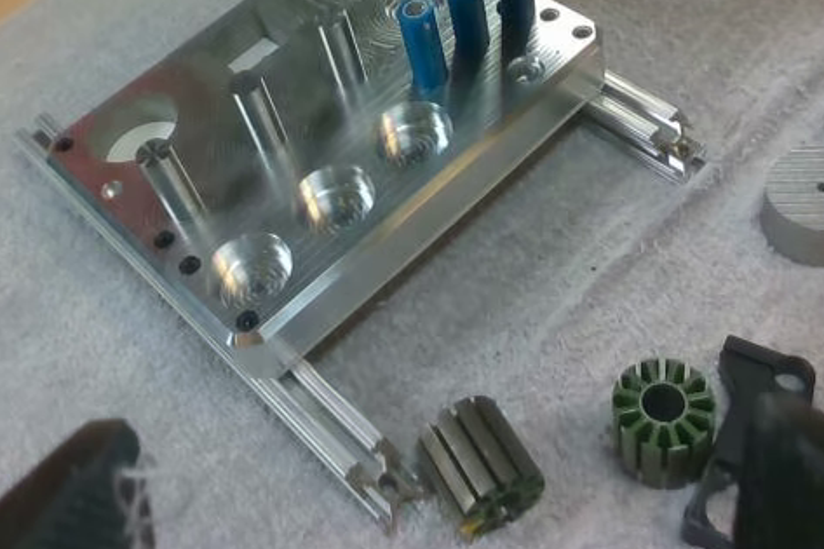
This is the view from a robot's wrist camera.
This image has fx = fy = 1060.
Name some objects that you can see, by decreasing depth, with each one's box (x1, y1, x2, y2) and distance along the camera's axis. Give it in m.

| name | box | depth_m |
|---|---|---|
| metal cylinder | [317, 10, 366, 91] | 0.521 |
| metal cylinder | [230, 73, 287, 155] | 0.499 |
| metal cylinder | [136, 139, 204, 225] | 0.480 |
| metal cylinder | [611, 359, 716, 488] | 0.429 |
| metal cylinder | [418, 396, 545, 540] | 0.424 |

